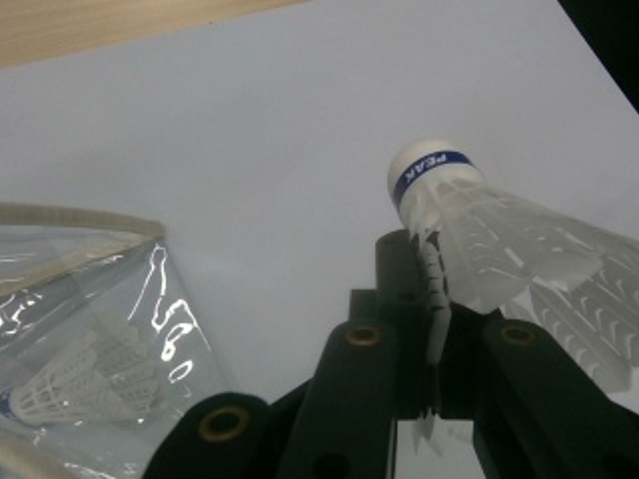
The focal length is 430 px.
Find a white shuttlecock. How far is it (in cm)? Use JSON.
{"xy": [94, 384], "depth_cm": 23.8}
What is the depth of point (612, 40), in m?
0.554
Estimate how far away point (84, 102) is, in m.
0.306
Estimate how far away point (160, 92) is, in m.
0.326
